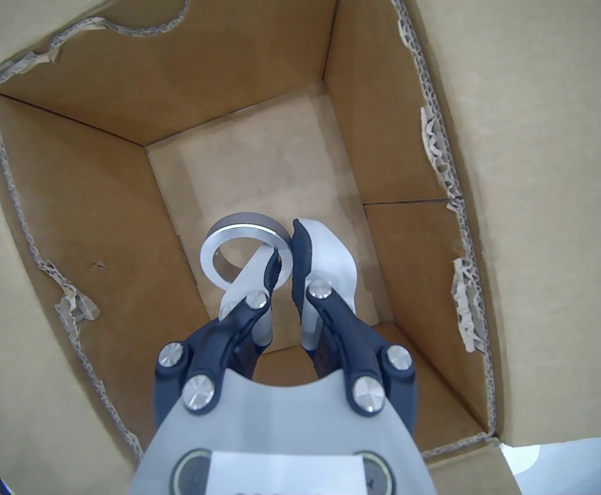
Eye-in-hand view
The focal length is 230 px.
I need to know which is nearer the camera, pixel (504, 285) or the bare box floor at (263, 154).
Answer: pixel (504, 285)
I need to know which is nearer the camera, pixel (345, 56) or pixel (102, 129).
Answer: pixel (345, 56)
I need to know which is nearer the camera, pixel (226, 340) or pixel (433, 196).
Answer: pixel (226, 340)
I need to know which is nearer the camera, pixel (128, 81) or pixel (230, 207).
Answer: pixel (128, 81)
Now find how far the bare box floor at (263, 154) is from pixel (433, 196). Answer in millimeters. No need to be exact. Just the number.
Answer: 183
